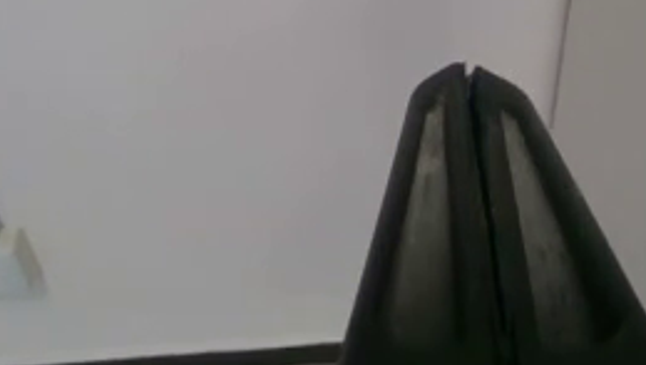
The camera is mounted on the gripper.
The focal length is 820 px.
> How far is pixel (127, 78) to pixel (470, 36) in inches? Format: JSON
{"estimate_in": 11.1}
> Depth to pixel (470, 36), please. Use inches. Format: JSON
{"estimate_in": 25.9}
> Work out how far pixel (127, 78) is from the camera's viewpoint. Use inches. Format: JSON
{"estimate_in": 26.8}
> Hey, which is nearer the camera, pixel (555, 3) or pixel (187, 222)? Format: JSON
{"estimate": "pixel (555, 3)"}
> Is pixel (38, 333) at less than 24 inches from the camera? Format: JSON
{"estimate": false}
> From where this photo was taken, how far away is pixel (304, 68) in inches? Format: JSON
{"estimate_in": 26.7}
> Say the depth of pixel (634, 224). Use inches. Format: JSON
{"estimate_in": 20.4}
